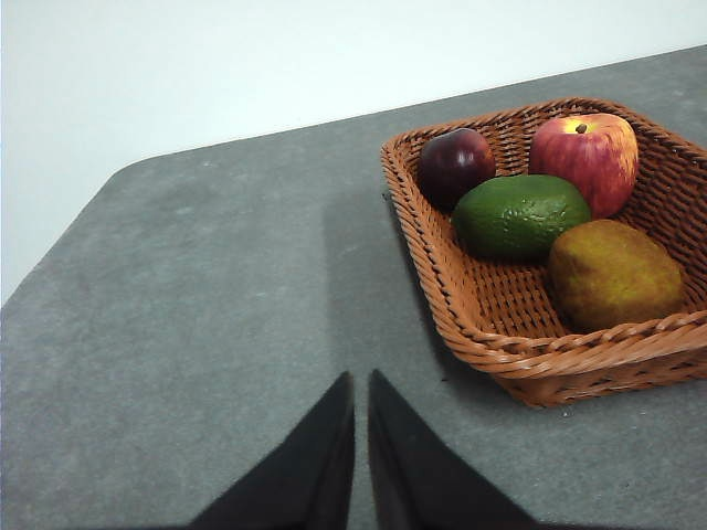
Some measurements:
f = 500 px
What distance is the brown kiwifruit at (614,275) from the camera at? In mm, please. Seen from the camera, the brown kiwifruit at (614,275) lies at a depth of 246 mm.
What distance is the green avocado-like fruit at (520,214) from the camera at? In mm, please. Seen from the camera, the green avocado-like fruit at (520,214) lies at a depth of 307 mm.
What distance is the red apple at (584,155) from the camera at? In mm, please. Seen from the camera, the red apple at (584,155) lies at a depth of 327 mm.
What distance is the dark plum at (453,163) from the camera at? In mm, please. Seen from the camera, the dark plum at (453,163) lies at a depth of 380 mm.
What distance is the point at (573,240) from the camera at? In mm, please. Seen from the camera, the point at (573,240) lies at a depth of 272 mm.
